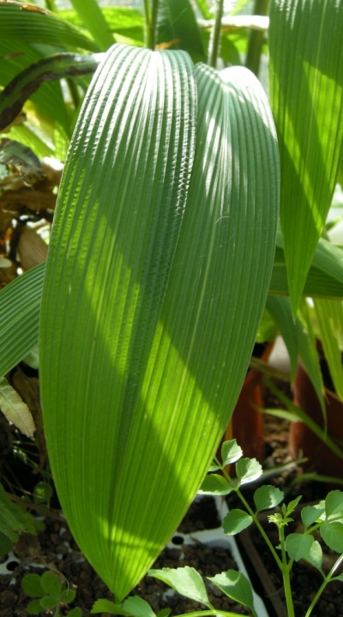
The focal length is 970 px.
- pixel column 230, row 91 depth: 57.6 centimetres
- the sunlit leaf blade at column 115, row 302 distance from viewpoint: 47.2 centimetres
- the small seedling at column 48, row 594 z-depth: 62.9 centimetres
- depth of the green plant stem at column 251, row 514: 55.1 centimetres
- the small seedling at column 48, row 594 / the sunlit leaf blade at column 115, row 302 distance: 25.1 centimetres
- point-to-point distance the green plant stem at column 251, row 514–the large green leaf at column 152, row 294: 15.6 centimetres
